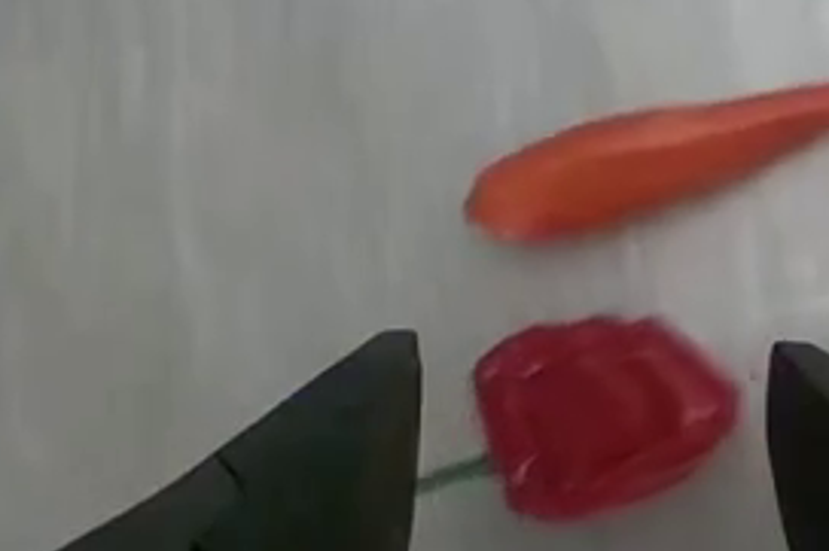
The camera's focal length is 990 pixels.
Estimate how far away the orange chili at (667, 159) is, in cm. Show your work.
Actual size ≈ 1.4 cm
Edge pixels: (651, 110), (681, 202)
Size in pixels = √((681 - 651)² + (202 - 110)²) = 97 px
Distance from the camera = focal length × actual size / size in pixels = 990 × 1.4 / 97 = 14.3 cm
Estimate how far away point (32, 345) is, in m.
0.178
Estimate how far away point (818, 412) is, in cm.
9.1
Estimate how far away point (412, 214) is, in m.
0.163
